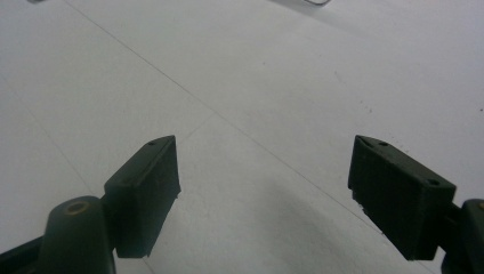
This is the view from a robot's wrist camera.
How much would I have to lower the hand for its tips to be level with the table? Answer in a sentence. The drop is 1.8 in.
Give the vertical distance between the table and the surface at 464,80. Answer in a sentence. It's 0.0 in up.
